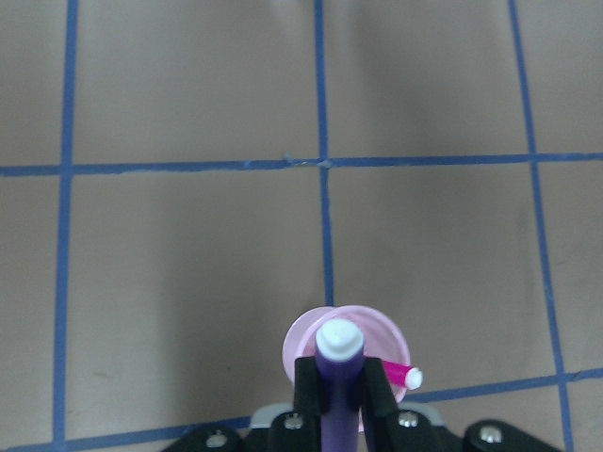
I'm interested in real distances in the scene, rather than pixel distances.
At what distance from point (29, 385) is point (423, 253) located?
1.221ft

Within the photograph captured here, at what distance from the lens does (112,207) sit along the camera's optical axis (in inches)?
16.34

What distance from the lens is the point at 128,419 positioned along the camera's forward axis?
35.8 centimetres

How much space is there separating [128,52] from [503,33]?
16.37 inches

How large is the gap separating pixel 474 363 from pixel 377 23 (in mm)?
366

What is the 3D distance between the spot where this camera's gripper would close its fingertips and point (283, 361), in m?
0.231

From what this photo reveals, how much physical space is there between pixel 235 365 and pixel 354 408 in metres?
0.249

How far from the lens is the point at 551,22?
1.705 ft

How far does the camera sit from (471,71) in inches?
19.50

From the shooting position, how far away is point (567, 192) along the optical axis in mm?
492

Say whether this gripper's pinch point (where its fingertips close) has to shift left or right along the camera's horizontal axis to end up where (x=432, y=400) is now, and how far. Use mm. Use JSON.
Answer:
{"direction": "right", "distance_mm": 103}

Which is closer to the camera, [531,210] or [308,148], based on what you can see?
[308,148]

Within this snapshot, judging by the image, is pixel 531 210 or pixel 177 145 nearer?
pixel 177 145

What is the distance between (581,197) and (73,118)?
53.9 cm

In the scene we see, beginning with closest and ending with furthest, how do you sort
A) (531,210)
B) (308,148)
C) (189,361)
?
(189,361) < (308,148) < (531,210)

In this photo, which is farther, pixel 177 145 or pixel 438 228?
pixel 438 228

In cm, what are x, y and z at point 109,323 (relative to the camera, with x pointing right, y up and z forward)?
(-17.3, -8.7, 38.3)

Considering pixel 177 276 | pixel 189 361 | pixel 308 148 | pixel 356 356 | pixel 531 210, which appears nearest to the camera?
pixel 356 356

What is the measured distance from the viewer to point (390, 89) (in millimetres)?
473

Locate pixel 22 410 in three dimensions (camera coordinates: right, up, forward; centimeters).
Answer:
(-23.0, -15.0, 35.1)

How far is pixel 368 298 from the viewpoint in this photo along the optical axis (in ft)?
1.371

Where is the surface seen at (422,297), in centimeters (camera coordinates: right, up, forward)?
(11.4, -7.0, 42.5)

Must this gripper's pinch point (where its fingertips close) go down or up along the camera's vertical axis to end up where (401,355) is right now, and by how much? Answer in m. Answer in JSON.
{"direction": "down", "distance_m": 0.056}

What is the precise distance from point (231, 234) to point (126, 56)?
20.0 cm

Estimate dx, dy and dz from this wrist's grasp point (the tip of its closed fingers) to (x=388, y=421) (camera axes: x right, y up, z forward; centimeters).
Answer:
(1.0, 0.7, -4.7)

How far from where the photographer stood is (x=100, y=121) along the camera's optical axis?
16.12 inches

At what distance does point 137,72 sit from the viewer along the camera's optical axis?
16.61 inches
